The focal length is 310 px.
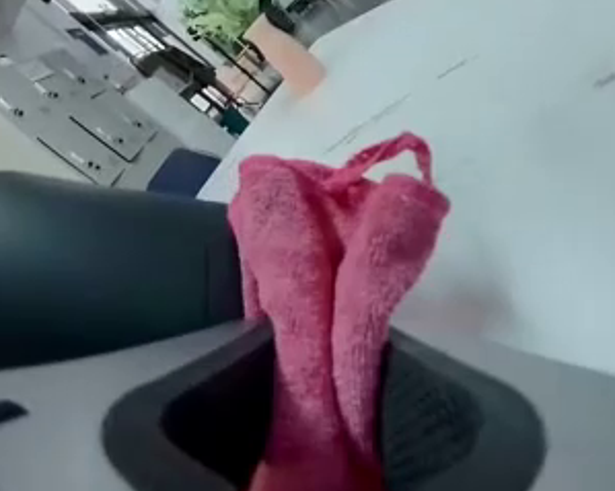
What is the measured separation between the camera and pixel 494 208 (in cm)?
12.7

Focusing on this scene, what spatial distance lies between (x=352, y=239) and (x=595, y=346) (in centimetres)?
8.5

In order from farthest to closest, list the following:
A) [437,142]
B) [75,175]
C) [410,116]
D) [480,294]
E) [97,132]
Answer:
[97,132]
[75,175]
[410,116]
[437,142]
[480,294]

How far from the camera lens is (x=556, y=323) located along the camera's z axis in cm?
8.9

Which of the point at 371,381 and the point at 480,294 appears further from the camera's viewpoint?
the point at 480,294

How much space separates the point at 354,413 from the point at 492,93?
0.596 feet

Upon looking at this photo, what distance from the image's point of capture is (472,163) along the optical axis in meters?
0.147

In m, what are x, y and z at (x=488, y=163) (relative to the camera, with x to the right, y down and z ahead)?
(0.092, -0.038, 0.138)

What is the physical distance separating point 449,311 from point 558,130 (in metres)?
0.097

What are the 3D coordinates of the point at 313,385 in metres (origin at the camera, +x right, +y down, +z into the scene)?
(0.002, 0.042, 0.093)

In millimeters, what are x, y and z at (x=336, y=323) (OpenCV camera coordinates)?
(8, 23, 93)

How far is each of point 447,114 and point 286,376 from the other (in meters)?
0.179

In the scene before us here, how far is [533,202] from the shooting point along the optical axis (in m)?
0.112

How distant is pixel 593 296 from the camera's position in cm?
8.2

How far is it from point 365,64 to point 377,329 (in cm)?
34.1

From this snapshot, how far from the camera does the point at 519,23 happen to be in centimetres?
15.4

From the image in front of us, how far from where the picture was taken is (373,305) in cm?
8.8

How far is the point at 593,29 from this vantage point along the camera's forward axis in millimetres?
105

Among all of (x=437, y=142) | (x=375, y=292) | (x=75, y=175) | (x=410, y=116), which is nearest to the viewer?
(x=375, y=292)

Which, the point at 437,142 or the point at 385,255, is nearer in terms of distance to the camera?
the point at 385,255

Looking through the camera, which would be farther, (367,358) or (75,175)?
(75,175)

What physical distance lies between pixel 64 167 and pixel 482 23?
1.662 metres

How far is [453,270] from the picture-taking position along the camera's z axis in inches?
5.18
